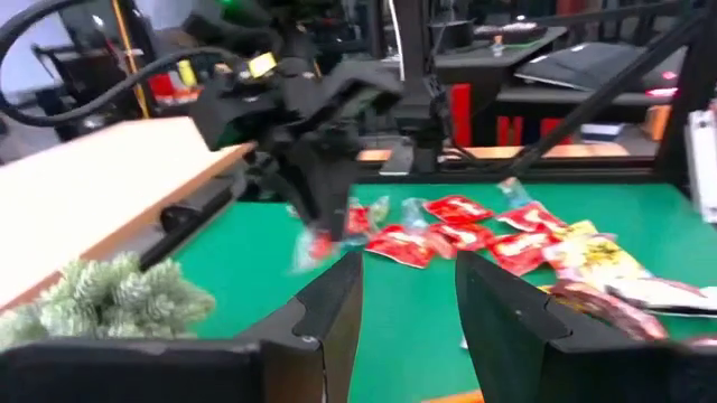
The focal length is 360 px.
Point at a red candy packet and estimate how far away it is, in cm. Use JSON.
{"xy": [404, 246], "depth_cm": 47.6}
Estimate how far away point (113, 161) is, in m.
0.920
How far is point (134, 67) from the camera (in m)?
1.954
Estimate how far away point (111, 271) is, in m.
0.275
